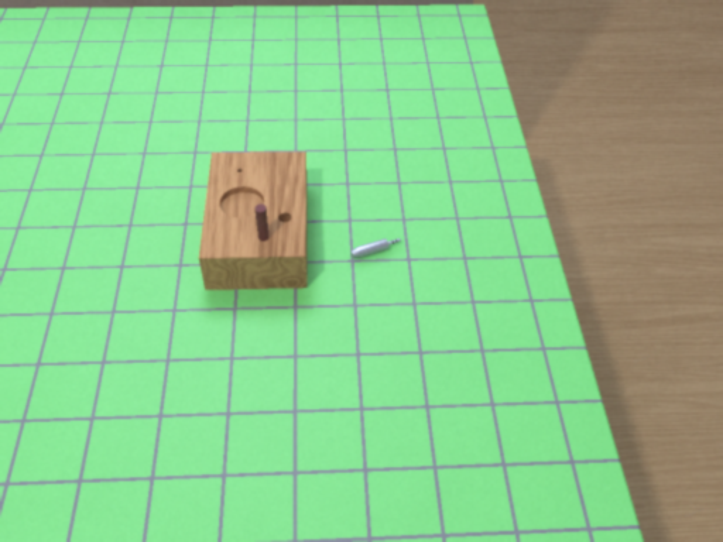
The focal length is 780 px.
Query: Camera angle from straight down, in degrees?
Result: 41
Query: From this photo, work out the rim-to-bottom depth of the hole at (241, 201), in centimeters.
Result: 0.7
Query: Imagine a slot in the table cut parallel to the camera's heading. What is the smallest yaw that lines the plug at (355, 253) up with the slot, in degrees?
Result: 65
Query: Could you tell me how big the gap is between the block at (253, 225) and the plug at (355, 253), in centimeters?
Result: 3.9
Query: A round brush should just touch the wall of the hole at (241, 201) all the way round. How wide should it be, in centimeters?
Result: 3.9
